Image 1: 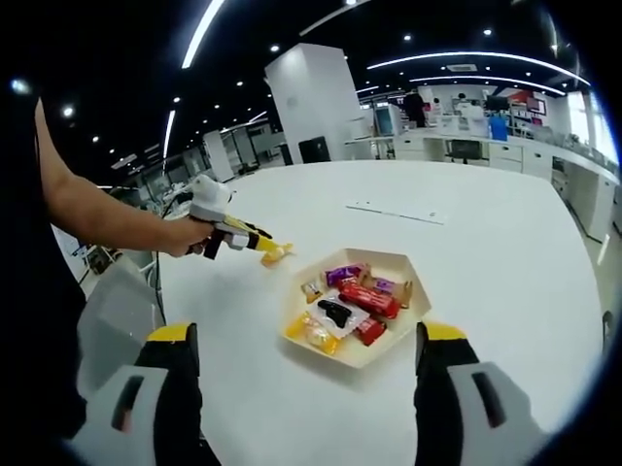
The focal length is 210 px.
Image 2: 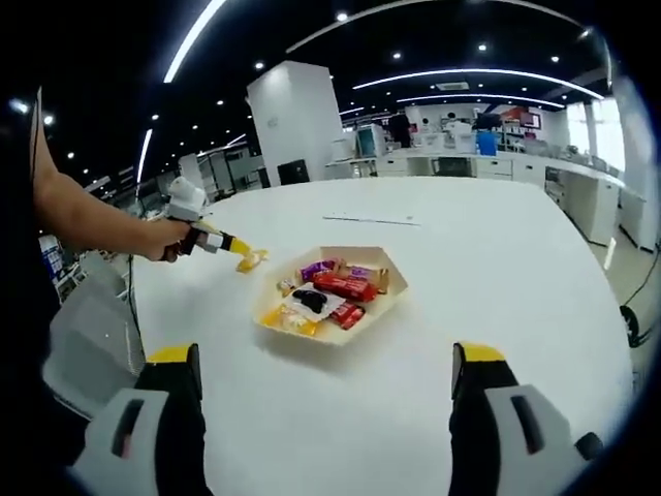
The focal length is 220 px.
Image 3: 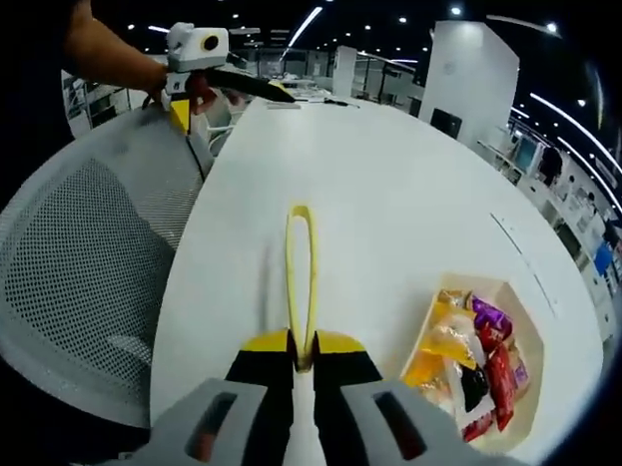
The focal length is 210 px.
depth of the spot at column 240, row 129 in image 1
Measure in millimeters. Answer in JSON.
{"value_mm": 5629}
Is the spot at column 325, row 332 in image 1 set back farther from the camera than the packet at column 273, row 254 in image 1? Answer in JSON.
{"value": false}
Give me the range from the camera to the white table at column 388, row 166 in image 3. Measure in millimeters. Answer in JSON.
{"value_mm": 419}
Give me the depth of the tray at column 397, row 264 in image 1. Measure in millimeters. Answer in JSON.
{"value_mm": 307}
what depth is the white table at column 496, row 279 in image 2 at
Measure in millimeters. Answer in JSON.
{"value_mm": 249}
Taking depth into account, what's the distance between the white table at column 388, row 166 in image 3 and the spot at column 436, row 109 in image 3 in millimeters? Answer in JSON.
{"value_mm": 2663}
